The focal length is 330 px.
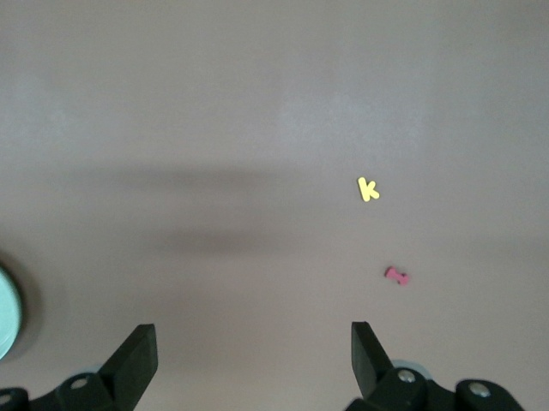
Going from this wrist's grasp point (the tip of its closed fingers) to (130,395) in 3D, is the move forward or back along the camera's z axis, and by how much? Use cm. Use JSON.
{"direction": "back", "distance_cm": 4.1}

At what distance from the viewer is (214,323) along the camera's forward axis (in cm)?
48.8

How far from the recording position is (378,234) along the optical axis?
463mm

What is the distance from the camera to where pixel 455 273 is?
0.471 meters

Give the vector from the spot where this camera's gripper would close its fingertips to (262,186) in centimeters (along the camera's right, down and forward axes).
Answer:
(-0.8, -8.8, 29.1)

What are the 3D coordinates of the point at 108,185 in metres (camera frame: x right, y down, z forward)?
(-0.232, -0.030, 0.456)

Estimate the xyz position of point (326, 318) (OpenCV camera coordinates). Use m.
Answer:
(0.073, 0.164, 0.484)

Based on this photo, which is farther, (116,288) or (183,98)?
(116,288)

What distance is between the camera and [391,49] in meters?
0.423

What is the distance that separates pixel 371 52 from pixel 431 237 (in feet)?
0.863

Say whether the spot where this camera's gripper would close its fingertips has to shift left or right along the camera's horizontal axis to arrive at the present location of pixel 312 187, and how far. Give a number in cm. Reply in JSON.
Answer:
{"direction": "right", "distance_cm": 6.0}

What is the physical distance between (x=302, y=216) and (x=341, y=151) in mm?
103

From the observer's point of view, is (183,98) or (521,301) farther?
(521,301)

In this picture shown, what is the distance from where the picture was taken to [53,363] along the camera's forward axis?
50.2 cm

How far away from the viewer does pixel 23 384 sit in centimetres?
50.9

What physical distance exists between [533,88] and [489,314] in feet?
1.042

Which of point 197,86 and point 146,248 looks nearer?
point 197,86

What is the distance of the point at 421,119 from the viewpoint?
0.437m

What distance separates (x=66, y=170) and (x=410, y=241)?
48.7 centimetres

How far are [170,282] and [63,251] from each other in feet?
0.525

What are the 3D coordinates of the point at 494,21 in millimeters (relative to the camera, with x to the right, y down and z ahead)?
(276, -235, 416)

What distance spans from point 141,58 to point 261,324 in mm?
401

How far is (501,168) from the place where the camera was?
17.55 inches

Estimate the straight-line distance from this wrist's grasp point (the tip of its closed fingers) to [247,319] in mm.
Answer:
341

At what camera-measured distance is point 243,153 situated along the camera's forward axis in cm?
44.8
